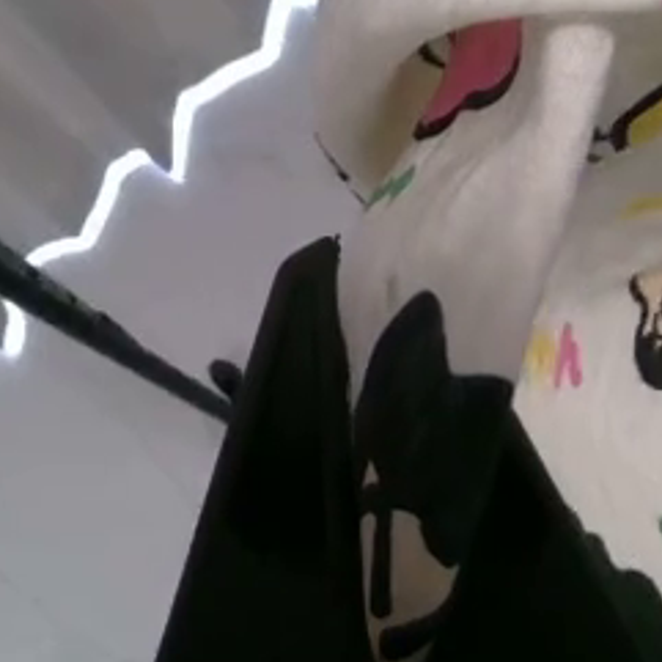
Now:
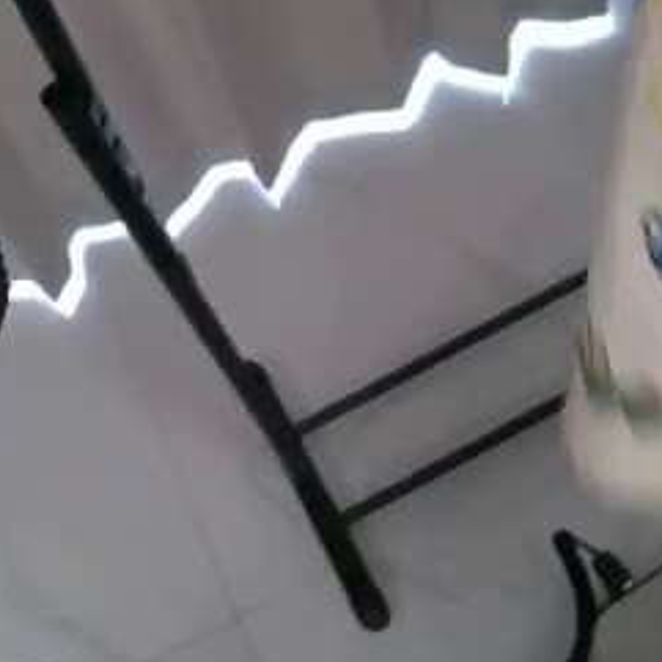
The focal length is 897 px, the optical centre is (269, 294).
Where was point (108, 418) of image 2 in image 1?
[89, 442]
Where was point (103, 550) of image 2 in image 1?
[126, 566]
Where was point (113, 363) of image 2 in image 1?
[76, 388]
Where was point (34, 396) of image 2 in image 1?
[13, 444]
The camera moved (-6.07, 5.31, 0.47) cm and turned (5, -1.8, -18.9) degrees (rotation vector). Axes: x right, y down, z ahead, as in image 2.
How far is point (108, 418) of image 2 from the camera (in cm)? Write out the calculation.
Same point in image 1: (89, 442)
Lens distortion: small
Corrected for the turn = (89, 442) rotated by (-5, 1.8, 18.9) degrees = (64, 458)
Parallax in x = 64 - 108 = -44 px
Pixels from centre = 64 - 269 = -205 px
Depth = (focal length * move right - pixels from centre * move ahead) / parallax = (897 * (-6.07) - (-205) * 0.47) / (-44) = (-5444.79 - (-96.35)) / (-44) = -5348.44 / (-44) = 121.6 cm
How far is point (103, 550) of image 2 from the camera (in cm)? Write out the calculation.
Same point in image 1: (126, 566)
Lens distortion: small
Corrected for the turn = (126, 566) rotated by (-5, 1.8, 18.9) degrees = (56, 592)
Parallax in x = 56 - 103 = -47 px
Pixels from centre = 56 - 269 = -213 px
Depth = (focal length * move right - pixels from centre * move ahead) / parallax = (897 * (-6.07) - (-213) * 0.47) / (-47) = (-5444.79 - (-100.11)) / (-47) = -5344.68 / (-47) = 113.7 cm
